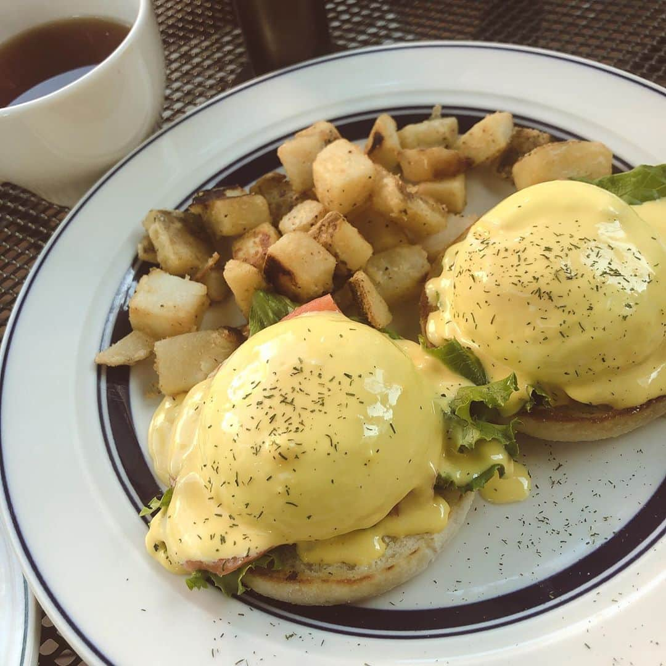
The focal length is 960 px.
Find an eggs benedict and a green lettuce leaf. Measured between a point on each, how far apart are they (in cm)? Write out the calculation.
Eggs benedict: at (316, 464), depth ≈ 26.3 cm
Green lettuce leaf: at (232, 577), depth ≈ 27.3 cm
Offset across the image ≈ 4.1 cm
Depth offset = 27.3 - 26.3 = 1.0 cm
Total distance = sqrt(offset across the image^2 + depth offset^2) = sqrt(4.1^2 + 1.0^2) = 4.2 cm
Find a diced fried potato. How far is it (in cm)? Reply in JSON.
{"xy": [563, 163], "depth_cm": 34.2}
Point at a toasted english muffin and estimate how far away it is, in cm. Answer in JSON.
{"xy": [353, 576], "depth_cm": 27.5}
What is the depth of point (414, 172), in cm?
35.9
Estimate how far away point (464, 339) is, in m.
0.306
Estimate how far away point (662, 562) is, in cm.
27.7
